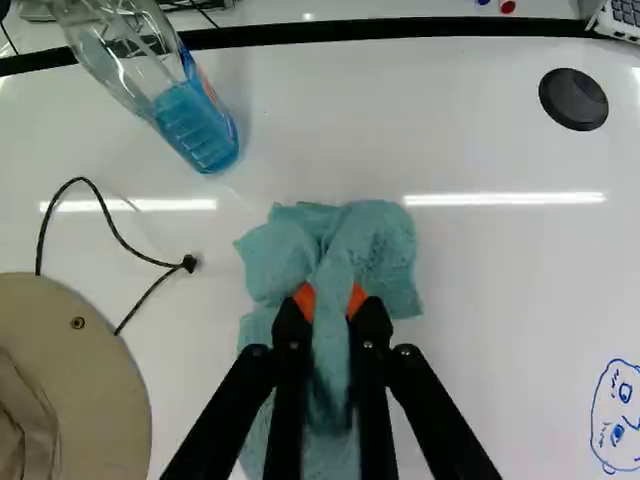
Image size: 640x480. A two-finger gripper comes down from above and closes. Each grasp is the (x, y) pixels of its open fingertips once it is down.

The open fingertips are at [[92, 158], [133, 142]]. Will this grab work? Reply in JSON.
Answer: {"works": false, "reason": "misses"}

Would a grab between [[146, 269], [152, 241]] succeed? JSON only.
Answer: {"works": true}

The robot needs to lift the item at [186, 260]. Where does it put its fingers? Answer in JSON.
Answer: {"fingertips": [[114, 240], [135, 213]]}

